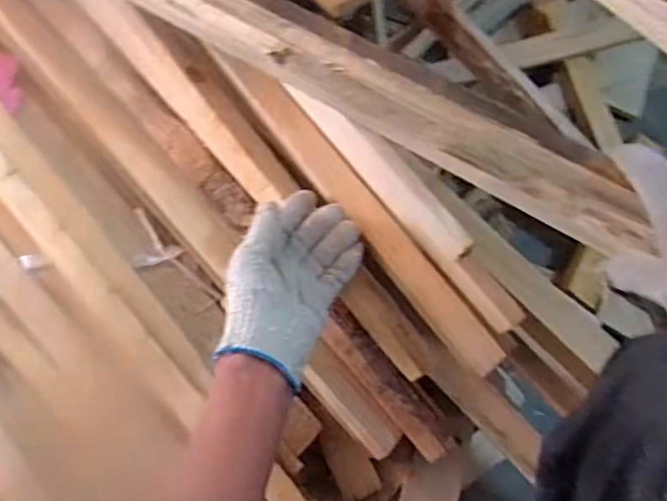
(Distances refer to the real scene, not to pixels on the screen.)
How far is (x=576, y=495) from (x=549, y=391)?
0.232m

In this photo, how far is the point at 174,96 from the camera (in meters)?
0.605

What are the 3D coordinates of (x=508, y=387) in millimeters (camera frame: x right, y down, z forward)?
(181, 140, 691)

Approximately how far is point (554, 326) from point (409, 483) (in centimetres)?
23.6

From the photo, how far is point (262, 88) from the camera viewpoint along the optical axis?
58.3 cm

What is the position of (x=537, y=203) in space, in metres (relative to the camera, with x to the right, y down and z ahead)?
(0.143, -0.037, 0.447)

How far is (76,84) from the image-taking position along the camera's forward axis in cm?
62.7

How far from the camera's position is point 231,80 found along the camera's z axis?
58.3 centimetres

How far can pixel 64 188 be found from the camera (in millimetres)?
634

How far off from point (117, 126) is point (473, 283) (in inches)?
16.18

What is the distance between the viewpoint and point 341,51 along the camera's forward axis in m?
0.467

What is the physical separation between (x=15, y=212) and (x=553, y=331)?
0.556 m

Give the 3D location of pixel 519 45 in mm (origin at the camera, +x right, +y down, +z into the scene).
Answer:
(237, -270, 777)

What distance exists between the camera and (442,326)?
1.817 ft

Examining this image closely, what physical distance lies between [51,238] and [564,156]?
502 millimetres

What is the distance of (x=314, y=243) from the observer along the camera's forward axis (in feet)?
1.769

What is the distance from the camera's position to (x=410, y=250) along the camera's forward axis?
21.71 inches
